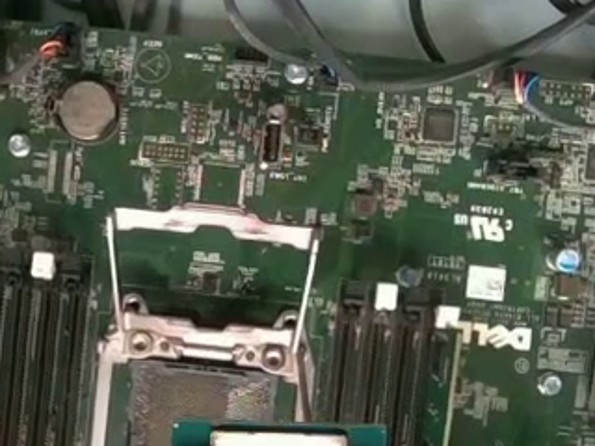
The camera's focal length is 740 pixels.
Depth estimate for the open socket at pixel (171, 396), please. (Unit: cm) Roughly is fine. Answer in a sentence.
The open socket at pixel (171, 396) sits about 26 centimetres away.
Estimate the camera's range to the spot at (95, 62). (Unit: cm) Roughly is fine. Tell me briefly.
26 centimetres from the camera.
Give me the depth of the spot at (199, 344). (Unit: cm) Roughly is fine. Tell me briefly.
Estimated at 25 centimetres.
